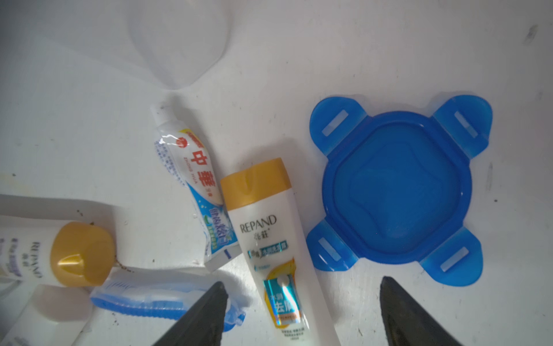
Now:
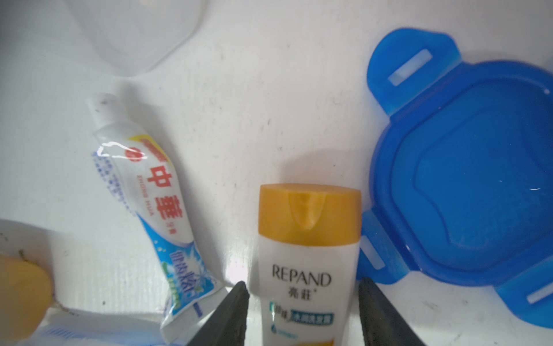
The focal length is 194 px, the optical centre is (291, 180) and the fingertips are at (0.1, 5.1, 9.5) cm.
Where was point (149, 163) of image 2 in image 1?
[191, 148]
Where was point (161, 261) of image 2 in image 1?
[203, 215]
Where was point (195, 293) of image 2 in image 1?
[226, 240]
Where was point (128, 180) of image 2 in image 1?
[178, 160]
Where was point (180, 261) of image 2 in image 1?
[216, 215]
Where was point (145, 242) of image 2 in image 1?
[190, 204]
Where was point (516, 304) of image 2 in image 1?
[435, 273]
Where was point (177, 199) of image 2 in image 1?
[211, 174]
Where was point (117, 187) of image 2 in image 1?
[171, 165]
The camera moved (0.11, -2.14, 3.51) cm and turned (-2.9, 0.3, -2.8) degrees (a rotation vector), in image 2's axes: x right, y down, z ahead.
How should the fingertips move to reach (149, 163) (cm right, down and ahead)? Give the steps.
In image 1: (191, 148)
Lens distortion: small
Without the rotation = (191, 148) rotated by (2.9, -0.3, 2.8) degrees = (191, 133)
Shift in x = 191 - 149 = 42 px
Pixels from centre = 191 - 291 = -100 px
Depth = (focal length * move right - pixels from centre * move ahead) / shift = (194 * 0.11 - (-100) * 3.51) / 42 = (21.34 - (-351)) / 42 = 372.34 / 42 = 8.9 cm
Right of the camera = (x - centre x) * depth / focal length = (149 - 291) * 8.9 / 194 = -6.5 cm
Down from the camera = (y - centre y) * depth / focal length = (163 - 180) * 8.9 / 194 = -0.8 cm
Offset = (right, down, depth) - fingertips = (-6.5, -0.8, 8.9) - (0.1, 5.1, 9.5) = (-6.6, -5.9, -0.6) cm
Between the fingers? no
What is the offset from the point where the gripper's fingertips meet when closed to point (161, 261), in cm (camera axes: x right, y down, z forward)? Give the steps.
In image 1: (203, 215)
Lens distortion: small
Without the rotation = (203, 215) rotated by (2.9, -0.3, 2.8) degrees = (201, 201)
Shift in y = 201 - 261 = -60 px
Pixels from centre = 201 - 180 = 21 px
Depth = (focal length * move down - pixels from centre * move ahead) / shift = (194 * (-2.14) - 21 * 3.51) / (-60) = (-415.16 - 73.71) / (-60) = -488.87 / (-60) = 8.1 cm
Right of the camera ≈ -5.5 cm
Down from the camera ≈ 3.2 cm
Offset = (right, down, depth) - fingertips = (-5.5, 3.2, 8.1) - (0.1, 5.1, 9.5) = (-5.6, -1.9, -1.4) cm
Between the fingers? no
